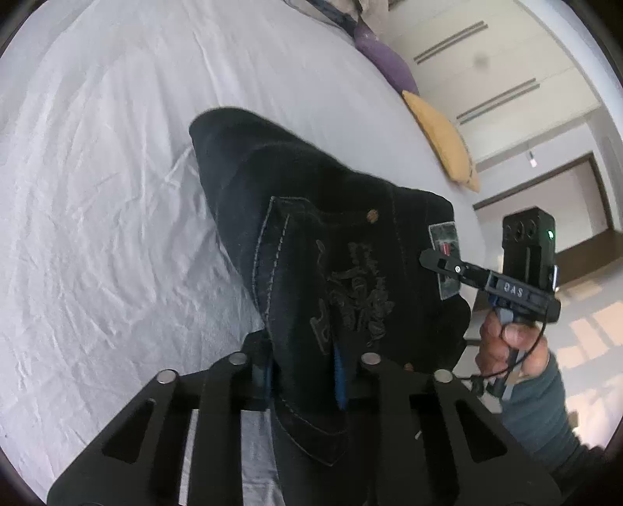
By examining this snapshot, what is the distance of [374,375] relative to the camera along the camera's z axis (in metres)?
0.075

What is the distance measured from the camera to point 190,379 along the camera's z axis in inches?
2.87

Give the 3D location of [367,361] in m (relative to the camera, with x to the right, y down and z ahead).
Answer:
(0.023, 0.039, 0.081)

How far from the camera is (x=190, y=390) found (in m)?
0.067

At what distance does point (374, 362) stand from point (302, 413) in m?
0.042

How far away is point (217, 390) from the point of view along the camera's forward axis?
0.064m

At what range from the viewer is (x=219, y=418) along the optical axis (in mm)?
53

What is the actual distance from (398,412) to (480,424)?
2.9cm

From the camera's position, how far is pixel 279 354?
0.094 m

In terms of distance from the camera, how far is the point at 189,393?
0.217ft

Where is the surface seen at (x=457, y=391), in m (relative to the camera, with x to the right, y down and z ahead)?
(0.051, 0.046, 0.060)

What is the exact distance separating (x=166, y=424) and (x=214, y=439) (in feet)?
0.058

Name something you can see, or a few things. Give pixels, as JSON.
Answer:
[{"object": "purple pillow", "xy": [386, 62]}, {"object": "white bed sheet", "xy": [117, 195]}, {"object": "yellow pillow", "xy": [444, 136]}]

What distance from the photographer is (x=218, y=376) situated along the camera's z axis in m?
0.071
